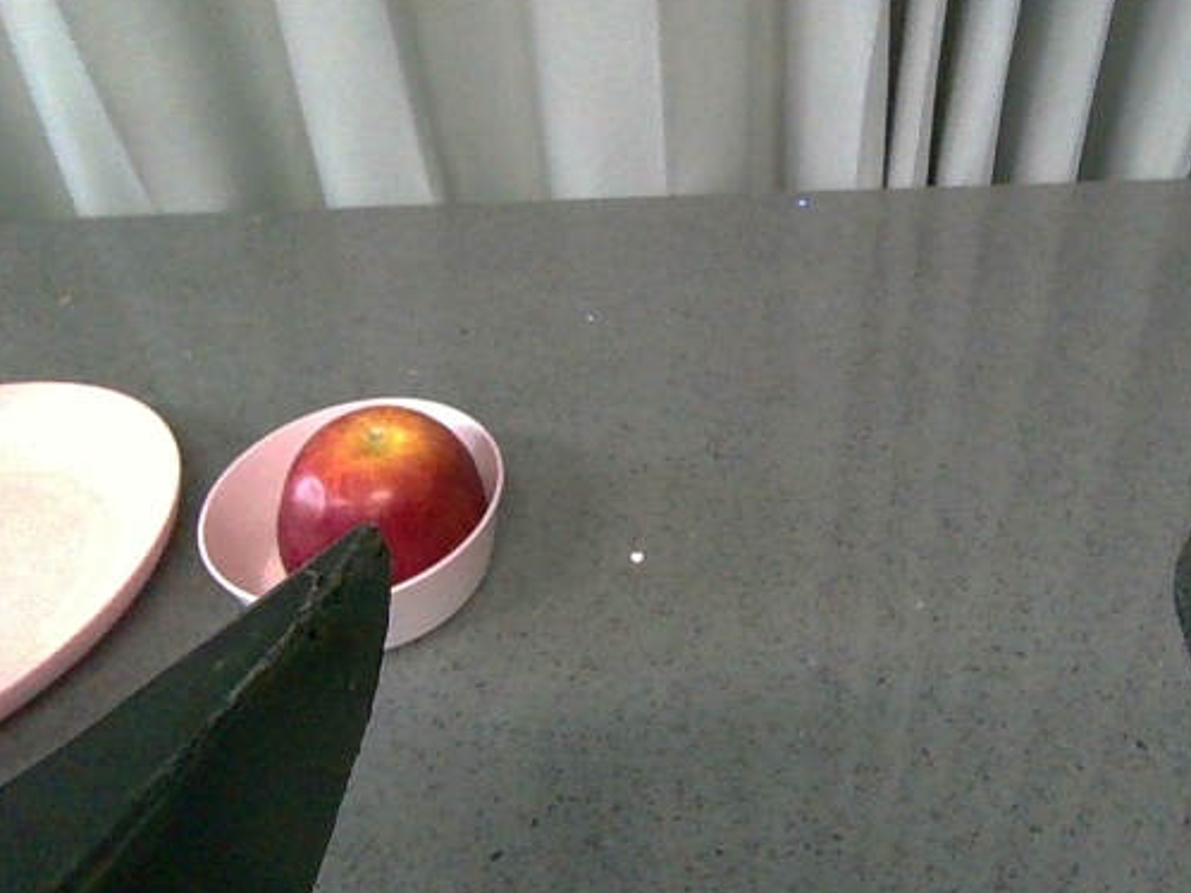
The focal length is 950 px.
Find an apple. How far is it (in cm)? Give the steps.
Position in the image: (383, 464)
Endpoints: (284, 481), (485, 504)
Span in pixels = sqrt((485 - 284)^2 + (504 - 481)^2) = 202 px
True span ≈ 7.6 cm
Depth = focal length * true span / span in pixels = 950 * 7.6 / 202 = 35.7 cm
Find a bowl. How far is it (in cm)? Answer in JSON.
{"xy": [239, 543], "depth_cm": 38.1}
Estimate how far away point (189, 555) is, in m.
0.415
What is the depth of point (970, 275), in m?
0.623
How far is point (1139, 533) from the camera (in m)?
0.422
